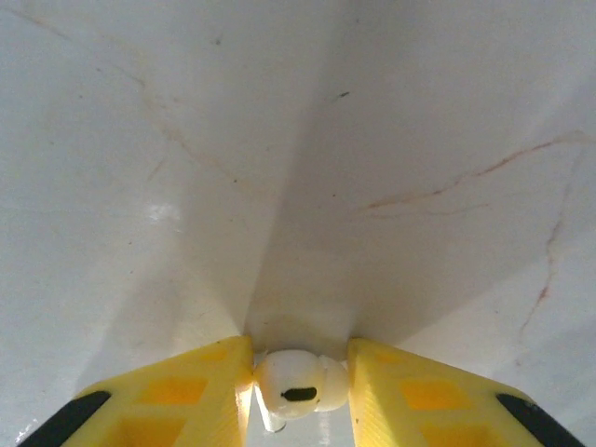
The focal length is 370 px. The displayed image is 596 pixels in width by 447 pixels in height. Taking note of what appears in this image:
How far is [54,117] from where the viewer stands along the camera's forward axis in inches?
2.47

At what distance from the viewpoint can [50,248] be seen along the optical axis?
78mm

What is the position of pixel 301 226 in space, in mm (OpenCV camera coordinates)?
(1, 1, 72)

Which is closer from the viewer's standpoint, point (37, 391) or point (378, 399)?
point (378, 399)

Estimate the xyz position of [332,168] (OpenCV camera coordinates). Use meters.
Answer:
(0.007, -0.010, 0.065)

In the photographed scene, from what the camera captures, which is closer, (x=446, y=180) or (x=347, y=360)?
(x=446, y=180)

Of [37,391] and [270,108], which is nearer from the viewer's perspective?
[270,108]

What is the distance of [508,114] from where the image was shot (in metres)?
0.059

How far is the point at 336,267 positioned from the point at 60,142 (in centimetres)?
5.8

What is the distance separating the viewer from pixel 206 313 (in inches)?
3.38

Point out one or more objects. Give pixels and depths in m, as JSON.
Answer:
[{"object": "white earbud", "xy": [298, 386], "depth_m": 0.081}]

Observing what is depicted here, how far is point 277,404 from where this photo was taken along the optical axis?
0.081 m

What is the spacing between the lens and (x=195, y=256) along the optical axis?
3.03 inches

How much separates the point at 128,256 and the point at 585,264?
95mm

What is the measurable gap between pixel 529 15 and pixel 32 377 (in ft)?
0.461

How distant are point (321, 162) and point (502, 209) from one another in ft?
0.115

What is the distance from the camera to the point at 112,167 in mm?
67

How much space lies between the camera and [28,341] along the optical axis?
0.095 metres
